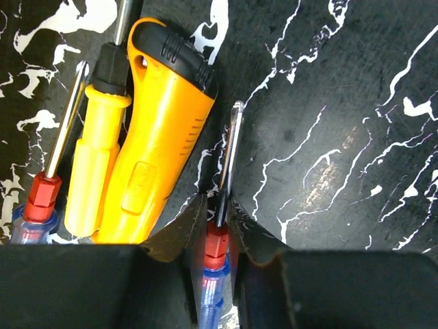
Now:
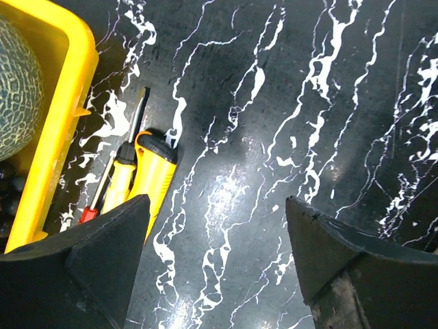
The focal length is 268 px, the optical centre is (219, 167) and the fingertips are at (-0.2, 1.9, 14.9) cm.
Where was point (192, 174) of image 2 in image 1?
[240, 123]
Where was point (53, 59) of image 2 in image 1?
out of view
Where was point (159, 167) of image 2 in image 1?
[178, 103]
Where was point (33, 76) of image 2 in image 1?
out of view
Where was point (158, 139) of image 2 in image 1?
[179, 38]
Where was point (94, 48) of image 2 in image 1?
out of view
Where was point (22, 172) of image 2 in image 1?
out of view
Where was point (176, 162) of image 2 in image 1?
[214, 94]
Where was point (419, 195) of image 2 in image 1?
out of view
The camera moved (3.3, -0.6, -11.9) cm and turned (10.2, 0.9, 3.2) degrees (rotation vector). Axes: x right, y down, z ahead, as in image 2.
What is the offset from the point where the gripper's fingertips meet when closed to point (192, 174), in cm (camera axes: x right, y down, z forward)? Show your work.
In image 1: (240, 123)
Lens distortion: small
Without the rotation = (240, 123) rotated by (-10.2, -0.9, -3.2) degrees = (234, 170)
Disparity in x = 234 - 192 = 42 px
Pixels from centre = 234 - 219 = 15 px
Depth = (focal length * move right - pixels from centre * move ahead) / disparity = (268 * 3.3 - 15 * (-11.9)) / 42 = (884.4 - (-178.5)) / 42 = 1062.9 / 42 = 25.3 cm
Right of the camera = (x - centre x) * depth / focal length = (192 - 219) * 25.3 / 268 = -2.5 cm
Down from the camera = (y - centre y) * depth / focal length = (174 - 167) * 25.3 / 268 = 0.7 cm
Offset = (right, down, depth) - fingertips = (-2.5, 0.7, 25.3) - (-0.2, 1.9, 14.9) = (-2.3, -1.2, 10.4) cm
Would closing now pinch that exact spot? no
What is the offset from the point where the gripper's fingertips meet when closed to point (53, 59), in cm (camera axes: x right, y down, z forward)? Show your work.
In image 1: out of view, so can't triangulate
Estimated depth: about 19.8 cm
Right of the camera: about -12.5 cm
Down from the camera: about -8.1 cm
Offset = (right, down, depth) - fingertips = (-12.5, -8.1, 19.8) - (-0.2, 1.9, 14.9) = (-12.3, -10.0, 4.9) cm
Would closing now pinch that exact spot? no
